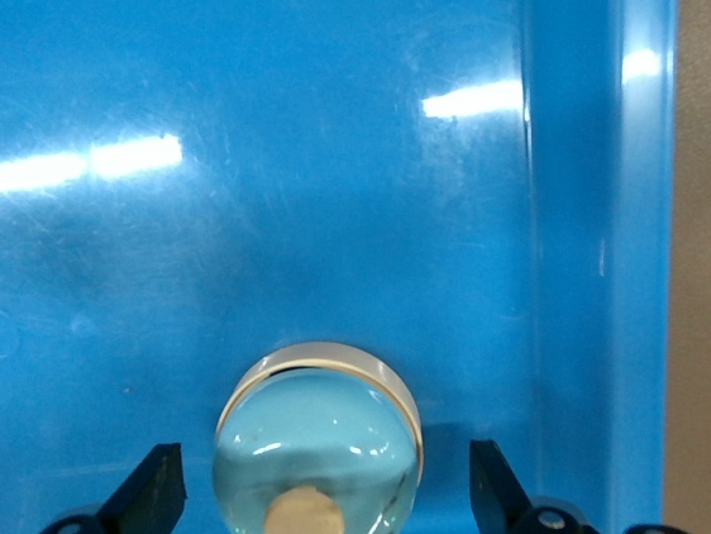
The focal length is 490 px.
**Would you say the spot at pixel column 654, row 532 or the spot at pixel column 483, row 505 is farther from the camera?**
The spot at pixel column 483, row 505

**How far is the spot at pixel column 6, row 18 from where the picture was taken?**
141 mm

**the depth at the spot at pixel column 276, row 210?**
147 mm

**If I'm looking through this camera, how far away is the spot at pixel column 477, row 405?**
156 mm

